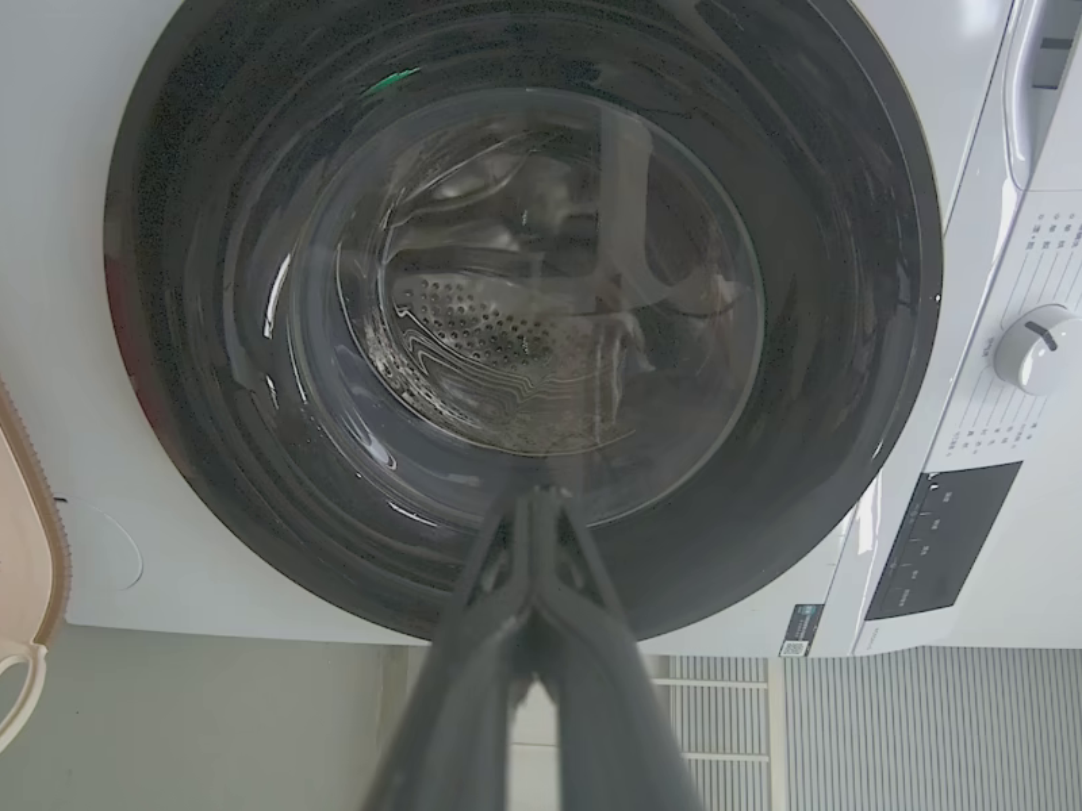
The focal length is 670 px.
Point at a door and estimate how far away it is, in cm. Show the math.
Position in the image: (223, 271)
Endpoints: (112, 320), (935, 320)
Size in pixels = 935 − 112 = 823 px
Physical size ≈ 48.3 cm
Distance = focal length × physical size / size in pixels = 670 × 48.3 / 823 = 39.3 cm
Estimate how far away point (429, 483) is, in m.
0.525
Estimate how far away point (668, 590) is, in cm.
49.3
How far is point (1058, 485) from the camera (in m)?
0.507
